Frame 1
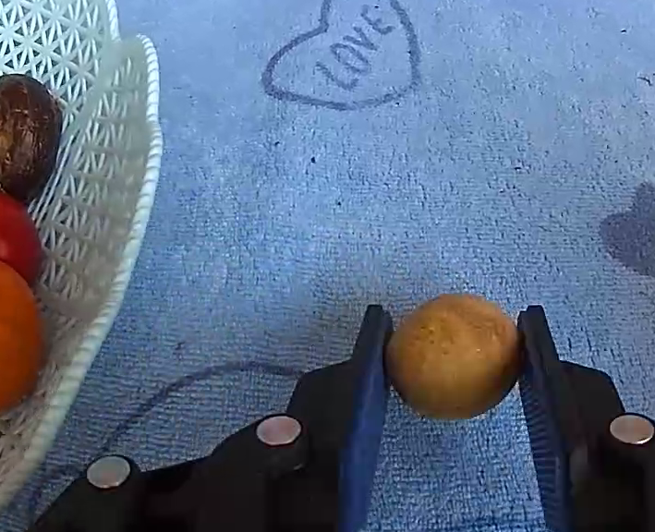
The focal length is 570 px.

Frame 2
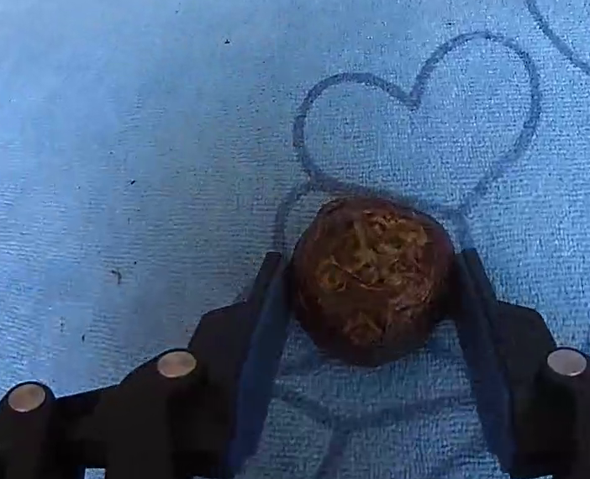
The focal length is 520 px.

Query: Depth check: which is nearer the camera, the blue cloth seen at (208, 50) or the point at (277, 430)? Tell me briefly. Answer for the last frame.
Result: It looks like the point at (277, 430) is nearer.
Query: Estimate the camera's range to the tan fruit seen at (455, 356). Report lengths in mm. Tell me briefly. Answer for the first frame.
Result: The depth is 106 millimeters.
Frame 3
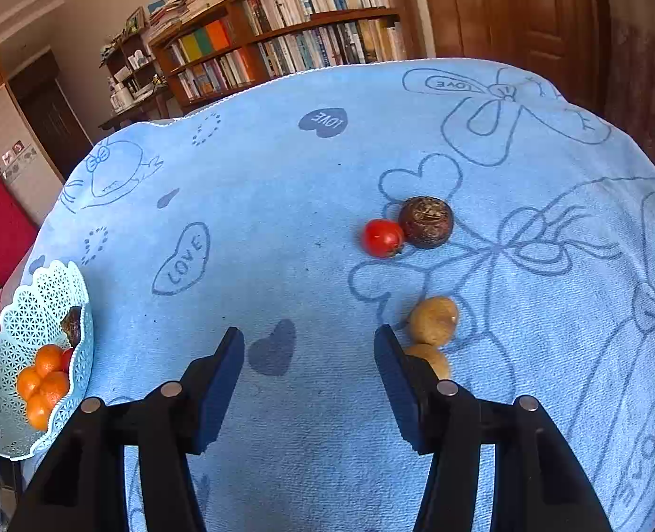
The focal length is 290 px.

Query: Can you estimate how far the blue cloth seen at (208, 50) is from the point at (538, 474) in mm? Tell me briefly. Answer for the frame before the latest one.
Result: I get 173 millimeters.
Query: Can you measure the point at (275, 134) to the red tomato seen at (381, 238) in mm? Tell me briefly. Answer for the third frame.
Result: About 239 millimeters apart.
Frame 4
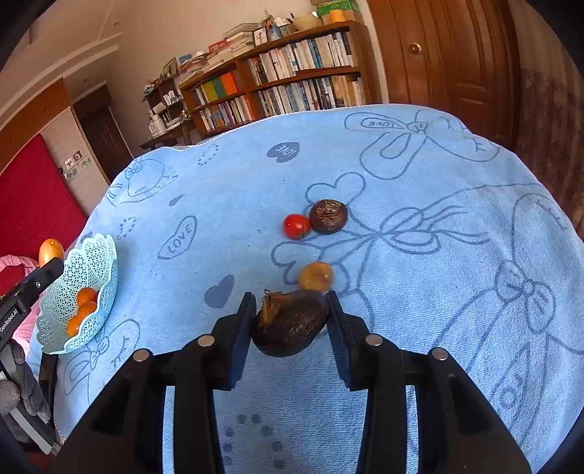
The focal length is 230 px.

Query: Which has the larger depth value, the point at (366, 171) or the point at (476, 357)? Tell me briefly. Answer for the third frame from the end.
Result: The point at (366, 171) is deeper.
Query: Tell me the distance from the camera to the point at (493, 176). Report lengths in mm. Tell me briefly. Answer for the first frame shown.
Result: I'd say 174 millimeters.
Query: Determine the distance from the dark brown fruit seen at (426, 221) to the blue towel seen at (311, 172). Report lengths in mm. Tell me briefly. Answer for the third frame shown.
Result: Around 131 millimeters.
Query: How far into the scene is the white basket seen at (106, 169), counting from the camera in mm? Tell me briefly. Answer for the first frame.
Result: It's about 136 millimeters away.
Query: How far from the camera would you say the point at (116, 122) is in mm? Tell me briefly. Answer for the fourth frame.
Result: Close to 3705 millimeters.
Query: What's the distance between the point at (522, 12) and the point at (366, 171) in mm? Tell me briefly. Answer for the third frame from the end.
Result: Approximately 81 millimeters.
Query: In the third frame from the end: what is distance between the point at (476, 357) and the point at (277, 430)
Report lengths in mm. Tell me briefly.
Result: approx 54 millimeters
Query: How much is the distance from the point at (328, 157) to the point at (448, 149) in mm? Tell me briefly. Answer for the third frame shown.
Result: It comes to 120 millimeters.
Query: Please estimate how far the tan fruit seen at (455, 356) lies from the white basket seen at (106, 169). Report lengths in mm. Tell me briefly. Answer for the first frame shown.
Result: Roughly 95 millimeters.
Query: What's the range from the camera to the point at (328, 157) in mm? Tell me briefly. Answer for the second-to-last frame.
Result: Somewhere near 277 millimeters.
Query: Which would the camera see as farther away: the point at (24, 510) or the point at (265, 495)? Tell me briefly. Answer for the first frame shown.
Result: Farther: the point at (24, 510)
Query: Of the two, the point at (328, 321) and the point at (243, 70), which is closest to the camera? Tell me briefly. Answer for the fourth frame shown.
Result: It looks like the point at (328, 321) is nearer.
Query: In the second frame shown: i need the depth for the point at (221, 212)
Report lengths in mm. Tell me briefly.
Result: It's 153 millimeters away.
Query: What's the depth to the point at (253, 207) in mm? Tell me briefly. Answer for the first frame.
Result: Around 166 millimeters.
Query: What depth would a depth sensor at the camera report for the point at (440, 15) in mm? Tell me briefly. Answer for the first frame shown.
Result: About 220 millimeters.
